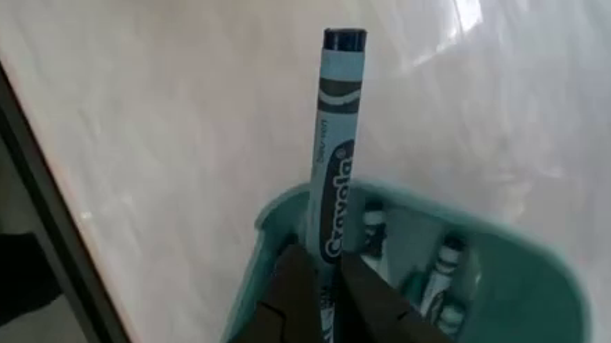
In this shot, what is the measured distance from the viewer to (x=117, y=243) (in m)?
0.188

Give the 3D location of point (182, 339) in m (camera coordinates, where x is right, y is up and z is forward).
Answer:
(-0.054, -0.073, 0.189)

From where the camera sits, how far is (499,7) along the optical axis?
0.567 feet

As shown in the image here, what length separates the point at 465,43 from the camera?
0.174m

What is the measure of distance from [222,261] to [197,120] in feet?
0.196

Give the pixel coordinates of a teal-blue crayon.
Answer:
(332, 140)

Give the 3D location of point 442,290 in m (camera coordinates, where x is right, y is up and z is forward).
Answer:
(0.054, -0.048, 0.179)

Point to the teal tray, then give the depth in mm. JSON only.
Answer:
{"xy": [499, 292], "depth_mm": 177}

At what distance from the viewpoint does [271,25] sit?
0.178 m

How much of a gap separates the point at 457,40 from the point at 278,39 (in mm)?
68

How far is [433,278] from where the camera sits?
0.588 feet

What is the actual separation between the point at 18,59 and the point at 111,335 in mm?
125

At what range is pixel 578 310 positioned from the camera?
0.435ft

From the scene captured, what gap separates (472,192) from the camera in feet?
0.585

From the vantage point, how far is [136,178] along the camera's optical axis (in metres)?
0.185

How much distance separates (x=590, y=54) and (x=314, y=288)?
152 millimetres
